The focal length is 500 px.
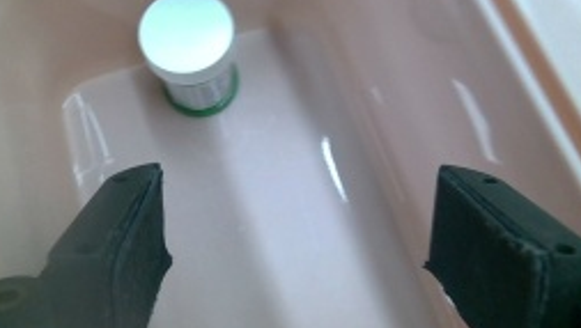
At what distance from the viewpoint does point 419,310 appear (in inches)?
8.92

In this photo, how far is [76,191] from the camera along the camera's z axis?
0.24 metres

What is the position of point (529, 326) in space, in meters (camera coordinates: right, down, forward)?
(0.034, 0.024, 0.074)

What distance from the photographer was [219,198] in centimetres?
24.1

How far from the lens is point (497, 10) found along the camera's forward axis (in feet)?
0.46

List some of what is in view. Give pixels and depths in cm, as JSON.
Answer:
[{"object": "jar", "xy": [189, 51], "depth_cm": 20.6}]

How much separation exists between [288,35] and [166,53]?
0.08 metres

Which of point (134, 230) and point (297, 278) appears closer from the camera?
point (134, 230)

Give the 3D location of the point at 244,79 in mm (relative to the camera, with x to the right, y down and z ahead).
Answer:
(-24, -44, 260)

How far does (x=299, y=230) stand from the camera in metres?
0.24

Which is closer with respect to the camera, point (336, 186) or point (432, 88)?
point (432, 88)

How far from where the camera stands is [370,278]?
0.757 feet

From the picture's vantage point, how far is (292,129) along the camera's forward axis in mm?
252

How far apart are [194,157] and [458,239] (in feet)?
0.57

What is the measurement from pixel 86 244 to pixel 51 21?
174 mm

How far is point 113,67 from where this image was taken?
25.5 centimetres

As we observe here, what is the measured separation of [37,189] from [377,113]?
0.507ft

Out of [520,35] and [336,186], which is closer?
[520,35]
